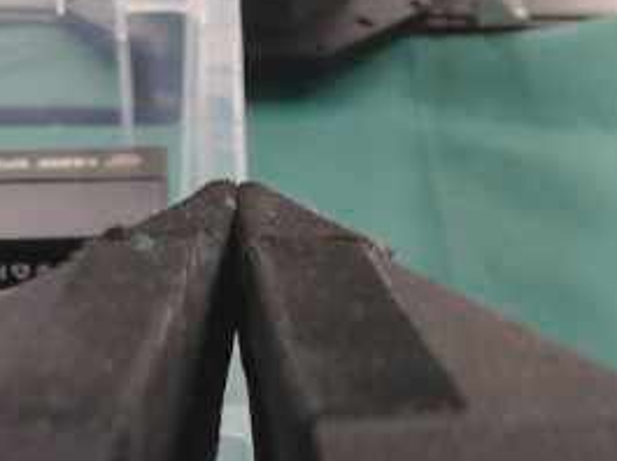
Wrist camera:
(1) From the camera's point of view, is the spot at pixel column 82, row 36 or the spot at pixel column 317, row 38 farther away?
Solution: I think the spot at pixel column 317, row 38.
(2) What depth would a depth sensor at the camera report for the spot at pixel column 213, row 87 (millimeters)? No need to be exact.
Solution: Somewhere near 466 mm.
(3) What distance is the spot at pixel column 306, row 101 from the camera at (millimeters)? No need to be exact.
Solution: Its depth is about 751 mm.
(4) I'd like the distance from the camera to the spot at pixel column 448, row 324. Use millimeters. No need to be exact.
Solution: Roughly 101 mm.
(5) Tell me the distance from the viewpoint to the spot at pixel column 401, row 378. Use millimeters. No need to be exact.
Solution: It's about 87 mm away.
